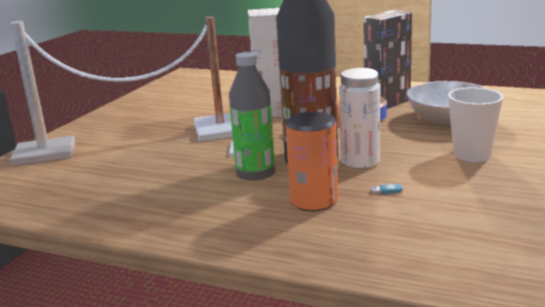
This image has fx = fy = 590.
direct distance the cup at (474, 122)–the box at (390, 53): 29.0 cm
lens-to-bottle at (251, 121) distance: 85.8 cm
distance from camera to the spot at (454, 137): 90.8 cm
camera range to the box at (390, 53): 110.8 cm
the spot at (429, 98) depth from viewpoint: 111.4 cm
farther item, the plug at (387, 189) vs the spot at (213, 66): the spot at (213, 66)
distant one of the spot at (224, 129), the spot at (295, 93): the spot at (224, 129)
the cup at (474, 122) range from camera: 86.9 cm
